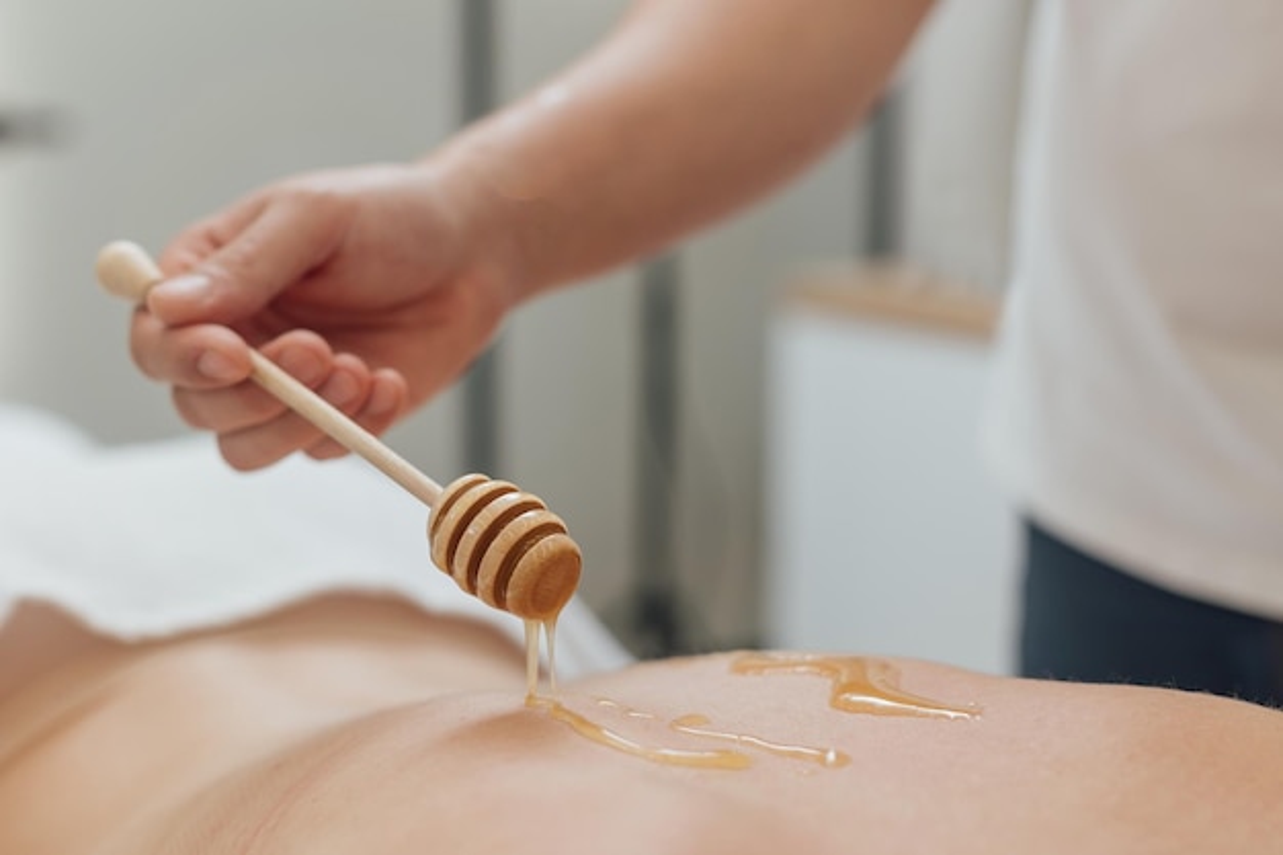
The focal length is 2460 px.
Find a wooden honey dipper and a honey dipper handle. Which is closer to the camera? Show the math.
Wooden honey dipper: at (462, 511), depth ≈ 57.2 cm
Honey dipper handle: at (273, 378), depth ≈ 66.4 cm
Comparison: 57.2 < 66.4
Closer: wooden honey dipper
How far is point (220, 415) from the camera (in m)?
0.69
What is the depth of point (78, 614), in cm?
74.7
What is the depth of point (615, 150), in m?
0.76
